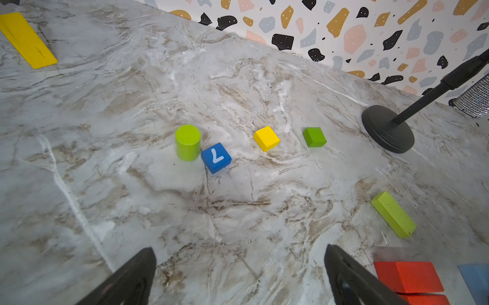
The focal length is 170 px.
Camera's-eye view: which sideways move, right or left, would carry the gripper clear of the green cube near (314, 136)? left
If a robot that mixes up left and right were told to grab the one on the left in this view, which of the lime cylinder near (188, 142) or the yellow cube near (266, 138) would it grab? the yellow cube
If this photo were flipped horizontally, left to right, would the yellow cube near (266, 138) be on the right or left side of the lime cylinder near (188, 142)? left
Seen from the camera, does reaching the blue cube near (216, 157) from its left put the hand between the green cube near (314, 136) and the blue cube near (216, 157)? no
